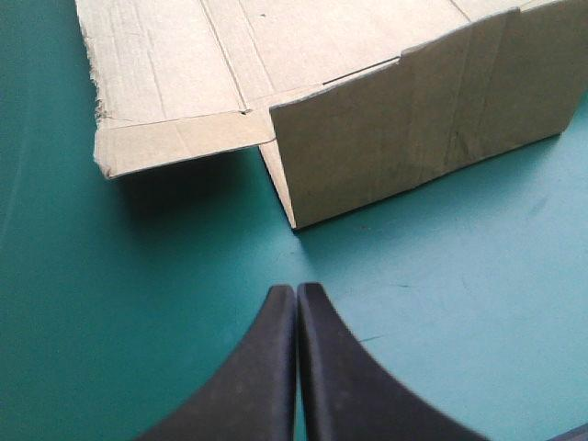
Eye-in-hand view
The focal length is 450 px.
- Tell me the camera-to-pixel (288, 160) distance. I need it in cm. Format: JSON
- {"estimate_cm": 21.2}
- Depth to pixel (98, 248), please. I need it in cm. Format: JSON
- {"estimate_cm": 27.1}
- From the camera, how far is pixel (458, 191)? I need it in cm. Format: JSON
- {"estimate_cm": 26.4}
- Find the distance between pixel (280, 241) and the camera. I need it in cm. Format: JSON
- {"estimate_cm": 25.9}
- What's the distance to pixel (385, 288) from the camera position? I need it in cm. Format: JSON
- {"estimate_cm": 23.9}
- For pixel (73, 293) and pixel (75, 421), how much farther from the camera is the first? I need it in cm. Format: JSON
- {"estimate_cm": 3.5}
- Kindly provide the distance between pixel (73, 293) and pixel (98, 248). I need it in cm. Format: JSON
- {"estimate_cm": 2.9}
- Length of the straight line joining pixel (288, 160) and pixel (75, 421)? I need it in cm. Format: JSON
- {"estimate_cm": 16.3}
